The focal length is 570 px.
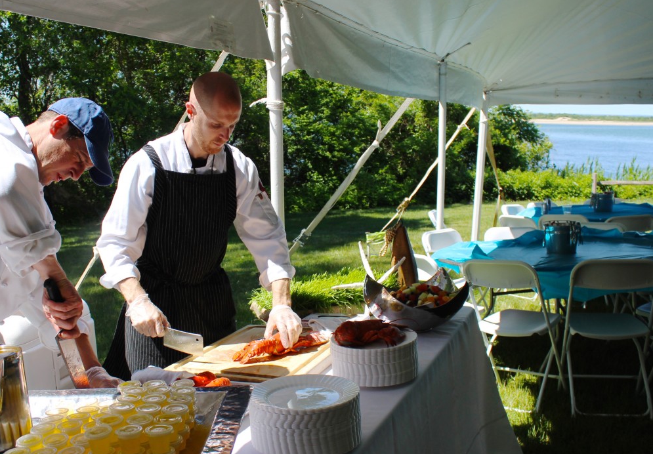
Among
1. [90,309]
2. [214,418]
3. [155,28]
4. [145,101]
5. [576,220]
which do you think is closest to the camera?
[214,418]

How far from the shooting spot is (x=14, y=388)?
1059mm

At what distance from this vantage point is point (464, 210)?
13.6 m

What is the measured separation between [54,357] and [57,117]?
1759 millimetres

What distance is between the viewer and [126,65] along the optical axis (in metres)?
10.8

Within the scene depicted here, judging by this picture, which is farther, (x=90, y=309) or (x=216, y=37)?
(x=90, y=309)

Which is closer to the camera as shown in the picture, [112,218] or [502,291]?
[112,218]

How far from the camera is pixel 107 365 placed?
222cm

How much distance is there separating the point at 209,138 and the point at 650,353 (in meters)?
3.72

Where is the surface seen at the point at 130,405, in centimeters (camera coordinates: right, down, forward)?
(-37, 34, 109)

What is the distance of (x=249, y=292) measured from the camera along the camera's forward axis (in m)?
6.74

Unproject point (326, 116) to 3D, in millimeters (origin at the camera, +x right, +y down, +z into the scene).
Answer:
(1, -2816, 14597)

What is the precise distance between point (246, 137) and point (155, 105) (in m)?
2.28

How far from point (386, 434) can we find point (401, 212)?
5.47 metres

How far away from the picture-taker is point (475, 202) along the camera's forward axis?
7067 mm

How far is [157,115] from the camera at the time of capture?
10.7 m

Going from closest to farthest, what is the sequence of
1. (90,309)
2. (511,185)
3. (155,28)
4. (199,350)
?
(199,350)
(155,28)
(90,309)
(511,185)

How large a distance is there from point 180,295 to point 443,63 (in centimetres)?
384

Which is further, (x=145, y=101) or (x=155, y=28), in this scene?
(x=145, y=101)

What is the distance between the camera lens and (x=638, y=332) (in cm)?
325

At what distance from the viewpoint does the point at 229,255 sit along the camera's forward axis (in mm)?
9201

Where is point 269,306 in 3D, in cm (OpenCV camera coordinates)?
(-35, 49, 349)

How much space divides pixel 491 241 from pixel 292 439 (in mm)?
3238
